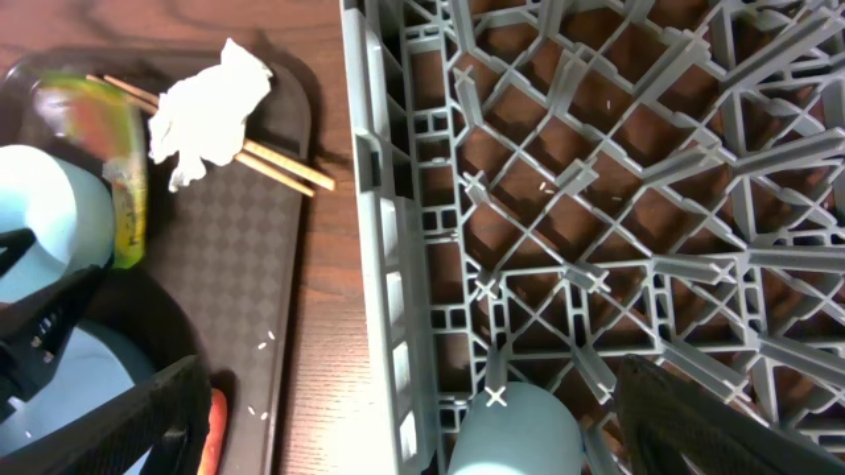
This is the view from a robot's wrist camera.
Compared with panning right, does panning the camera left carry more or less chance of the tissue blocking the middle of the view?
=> More
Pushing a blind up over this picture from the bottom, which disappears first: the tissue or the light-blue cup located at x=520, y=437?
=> The light-blue cup
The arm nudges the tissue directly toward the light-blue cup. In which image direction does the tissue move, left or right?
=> Right
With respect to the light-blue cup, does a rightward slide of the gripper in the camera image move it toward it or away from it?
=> Toward it
